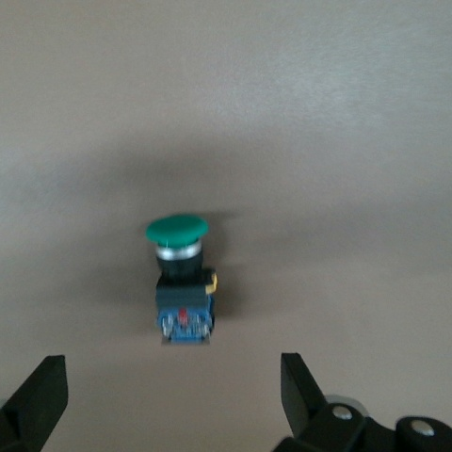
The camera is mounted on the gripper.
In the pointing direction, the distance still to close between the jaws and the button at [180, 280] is 7.6 centimeters.
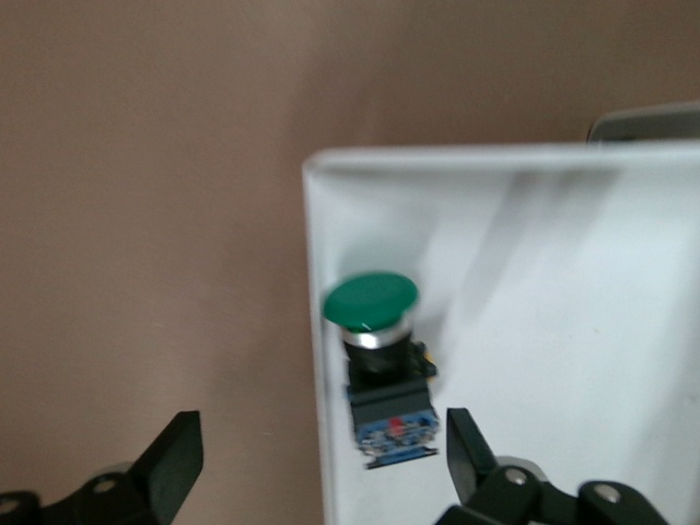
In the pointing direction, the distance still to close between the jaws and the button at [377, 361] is 3.1 centimeters.
